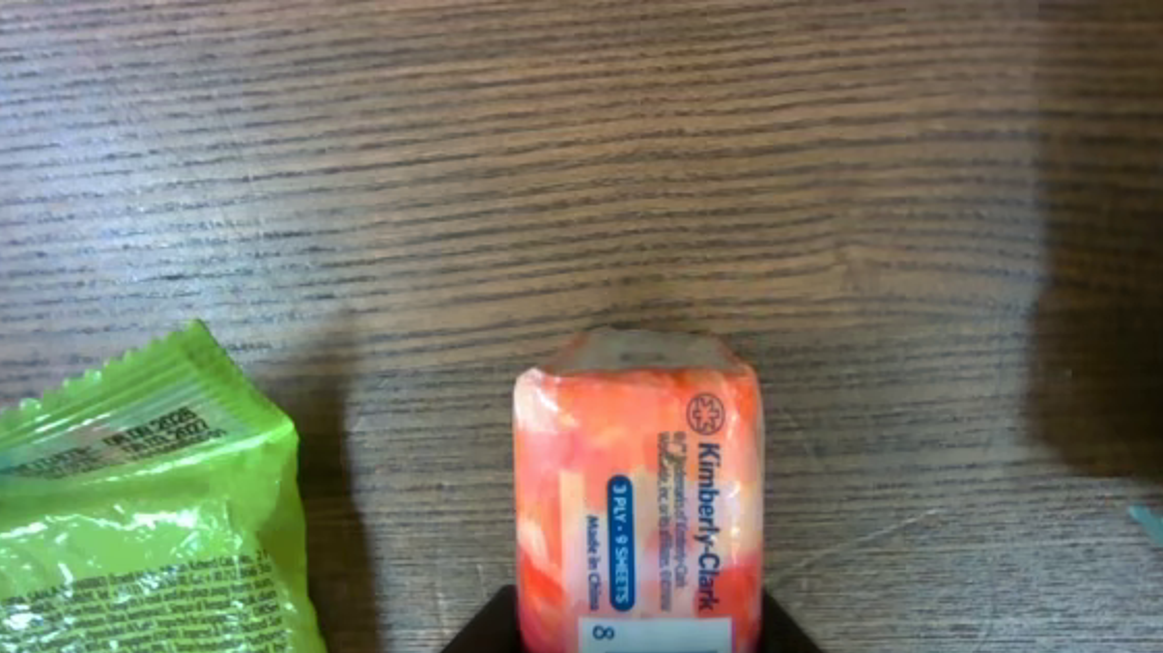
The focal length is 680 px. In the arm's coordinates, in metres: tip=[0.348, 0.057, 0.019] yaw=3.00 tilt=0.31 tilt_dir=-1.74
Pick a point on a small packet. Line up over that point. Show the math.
Small packet: at (150, 643)
Where the gripper would land: (632, 618)
Gap right in the image ≈ -0.081 m
Gap up in the image ≈ -0.014 m
Image right, in the arm's axes = (cos(yaw), sin(yaw)) = (cos(3.00), sin(3.00)) = (-0.990, 0.141)
Image up, in the arm's axes = (-sin(yaw), cos(yaw)) = (-0.141, -0.990)
Move = gap right × image right + gap up × image up = -0.081 × (-0.990, 0.141) + (-0.014) × (-0.141, -0.990) = (0.082, 0.002) m
Target = tip + move = (0.348, 0.057) + (0.082, 0.002) = (0.430, 0.059) m
Length of the move = √(0.082² + 0.002²) = 0.082 m
Lined up already (within 0.02 m)? 0.082 ≥ 0.02, so no
